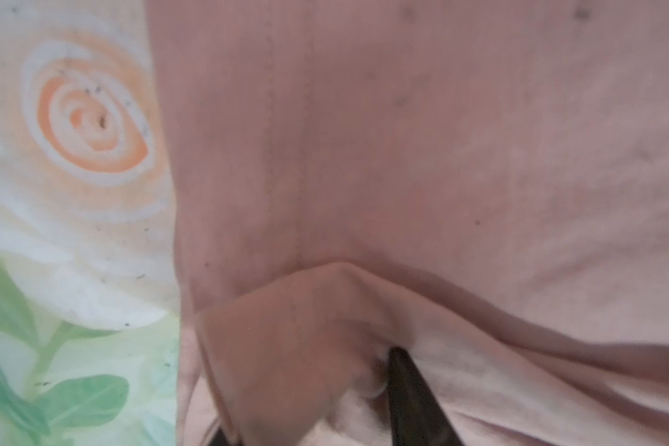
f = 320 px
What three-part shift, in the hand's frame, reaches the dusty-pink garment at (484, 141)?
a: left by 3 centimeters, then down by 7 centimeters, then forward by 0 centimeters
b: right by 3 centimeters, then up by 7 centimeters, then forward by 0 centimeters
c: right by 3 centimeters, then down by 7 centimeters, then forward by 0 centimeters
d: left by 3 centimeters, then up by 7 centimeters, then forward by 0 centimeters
b
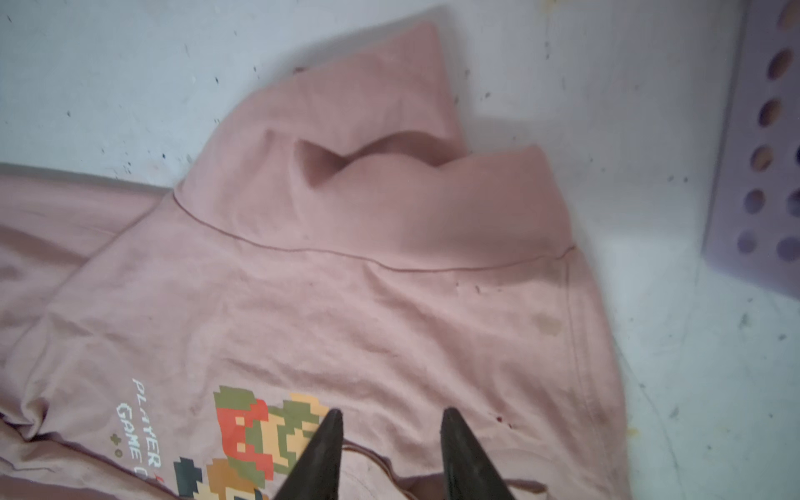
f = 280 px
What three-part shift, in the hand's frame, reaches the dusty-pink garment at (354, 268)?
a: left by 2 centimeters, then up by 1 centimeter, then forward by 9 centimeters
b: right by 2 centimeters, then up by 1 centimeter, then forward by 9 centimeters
a
